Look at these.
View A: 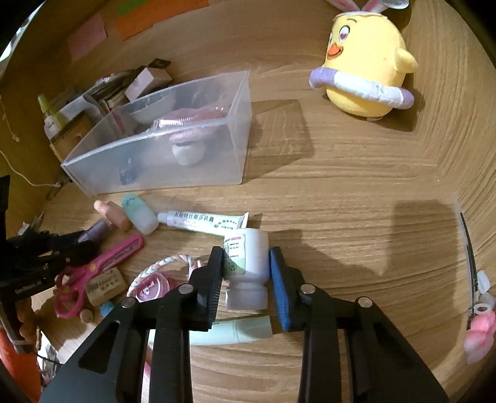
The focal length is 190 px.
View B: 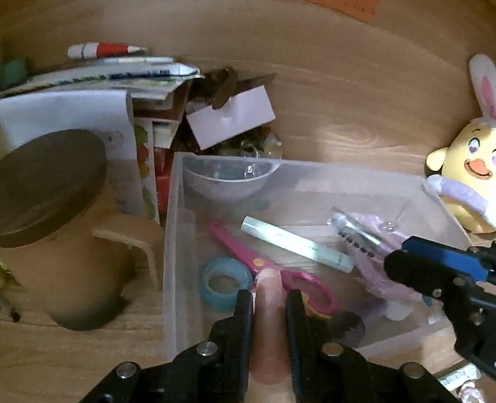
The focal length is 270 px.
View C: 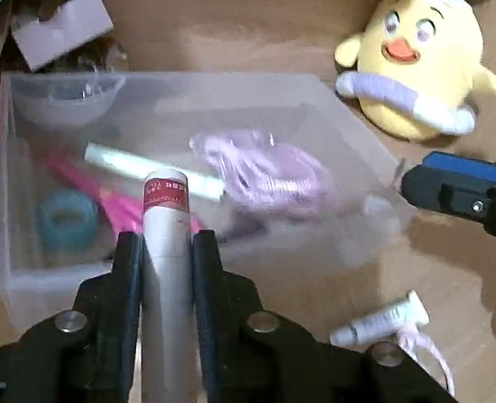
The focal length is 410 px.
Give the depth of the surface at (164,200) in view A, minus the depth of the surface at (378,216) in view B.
-2.4 inches
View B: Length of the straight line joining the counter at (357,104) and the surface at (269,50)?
5.2 inches
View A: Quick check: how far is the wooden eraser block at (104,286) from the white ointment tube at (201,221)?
4.2 inches
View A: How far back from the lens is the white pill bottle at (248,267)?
4.0 inches
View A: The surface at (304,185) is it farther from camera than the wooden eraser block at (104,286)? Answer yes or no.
yes
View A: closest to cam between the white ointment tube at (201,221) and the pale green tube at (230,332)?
the pale green tube
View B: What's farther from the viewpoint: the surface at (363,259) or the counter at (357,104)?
the counter at (357,104)
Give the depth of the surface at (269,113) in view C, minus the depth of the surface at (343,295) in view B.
5.7 inches
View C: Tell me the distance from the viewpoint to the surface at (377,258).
12.3 inches
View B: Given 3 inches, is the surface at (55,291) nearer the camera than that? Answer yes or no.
no
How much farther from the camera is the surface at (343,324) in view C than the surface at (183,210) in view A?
3.3 inches
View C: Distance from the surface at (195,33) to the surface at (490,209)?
12.9 inches
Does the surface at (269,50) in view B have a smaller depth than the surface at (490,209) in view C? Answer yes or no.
no
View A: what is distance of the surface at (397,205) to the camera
5.4 inches
